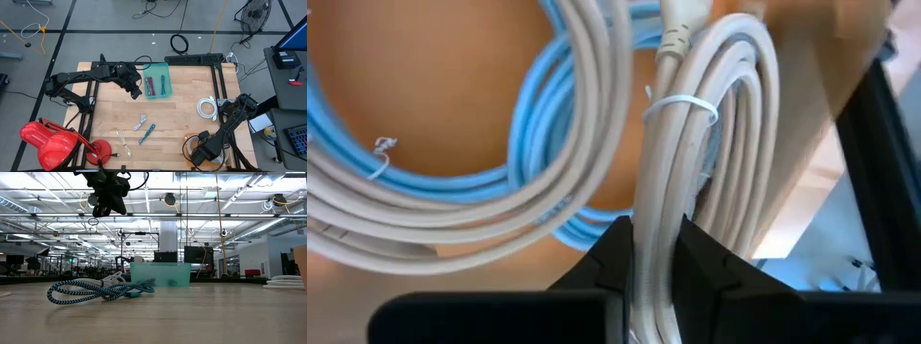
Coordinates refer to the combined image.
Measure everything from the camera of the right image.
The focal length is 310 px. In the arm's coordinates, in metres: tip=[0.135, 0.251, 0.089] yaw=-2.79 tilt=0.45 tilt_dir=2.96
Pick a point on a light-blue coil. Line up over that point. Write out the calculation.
Light-blue coil: pixel (547, 125)
Spot straight below the gripper: (601, 167)
Gap right in the picture ≈ -0.019 m
Gap up in the picture ≈ 0.017 m
Picture right, in the arm's axes = (cos(yaw), sin(yaw)) = (cos(-2.79), sin(-2.79)) = (-0.939, -0.344)
Picture up, in the arm's axes = (-sin(yaw), cos(yaw)) = (0.344, -0.939)
Move = gap right × picture right + gap up × picture up = -0.019 × (-0.939, -0.344) + 0.017 × (0.344, -0.939) = (0.024, -0.009) m
New position = tip + move = (0.135, 0.251) + (0.024, -0.009) = (0.159, 0.242) m
Distance to move = √(0.024² + (-0.009)²) = 0.026 m
Lined up already (within 0.02 m)? 0.026 ≥ 0.02, so no
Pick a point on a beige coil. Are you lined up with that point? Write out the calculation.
Beige coil: pixel (690, 125)
Spot straight below the gripper: (601, 167)
Gap right in the picture ≈ 0.010 m
Gap up in the picture ≈ 0.039 m
Picture right, in the arm's axes = (cos(yaw), sin(yaw)) = (cos(-2.79), sin(-2.79)) = (-0.939, -0.344)
Picture up, in the arm's axes = (-sin(yaw), cos(yaw)) = (0.344, -0.939)
Move = gap right × picture right + gap up × picture up = 0.010 × (-0.939, -0.344) + 0.039 × (0.344, -0.939) = (0.004, -0.040) m
New position = tip + move = (0.135, 0.251) + (0.004, -0.040) = (0.139, 0.211) m
Distance to move = √(0.004² + (-0.040)²) = 0.040 m
Lined up (within 0.02 m)? 0.040 ≥ 0.02, so no
